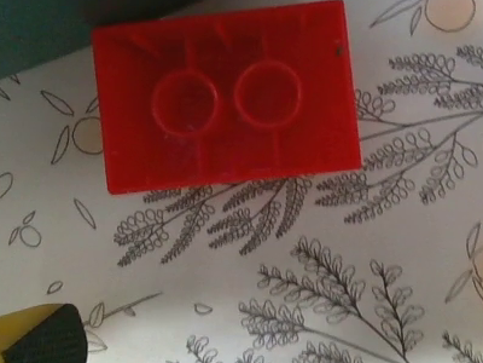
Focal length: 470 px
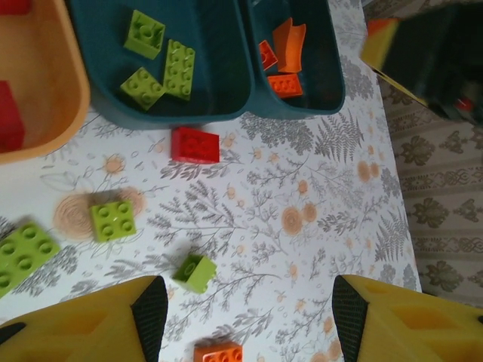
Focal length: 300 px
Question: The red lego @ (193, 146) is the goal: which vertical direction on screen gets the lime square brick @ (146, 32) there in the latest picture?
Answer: Down.

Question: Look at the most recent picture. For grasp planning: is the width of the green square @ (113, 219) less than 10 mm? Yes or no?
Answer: No.

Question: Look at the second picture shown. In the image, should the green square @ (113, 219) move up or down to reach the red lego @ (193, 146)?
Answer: Up.

